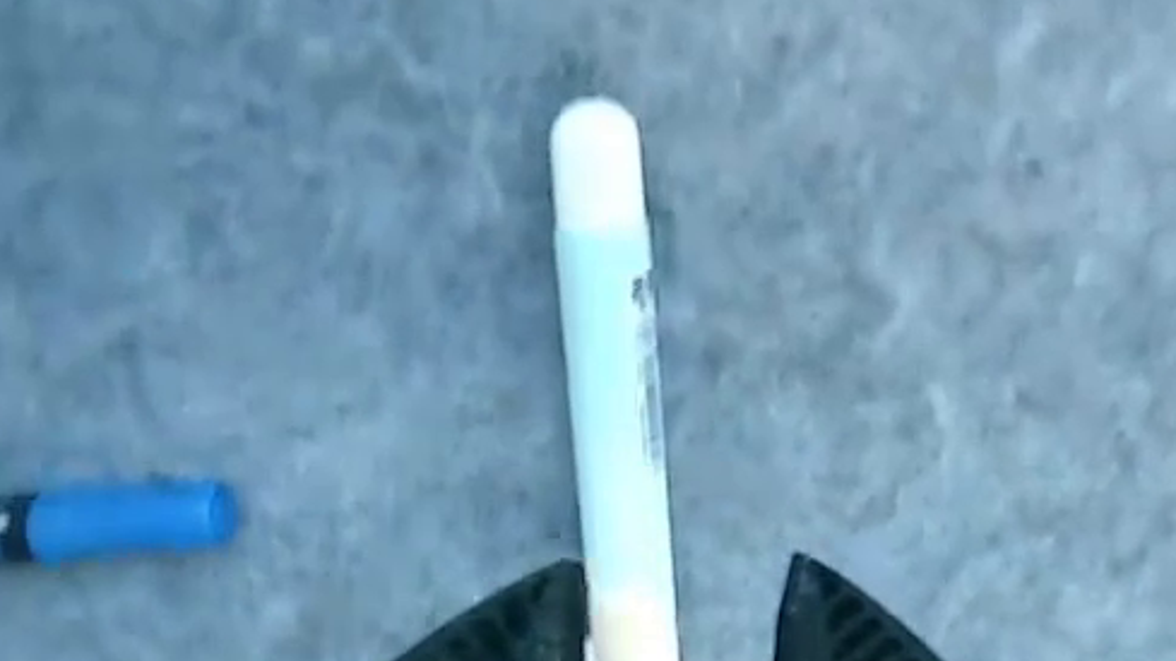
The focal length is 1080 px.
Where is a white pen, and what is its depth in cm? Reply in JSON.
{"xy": [602, 292], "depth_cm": 13.6}
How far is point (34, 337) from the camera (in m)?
0.151
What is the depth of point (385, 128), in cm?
14.2
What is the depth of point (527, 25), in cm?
13.8
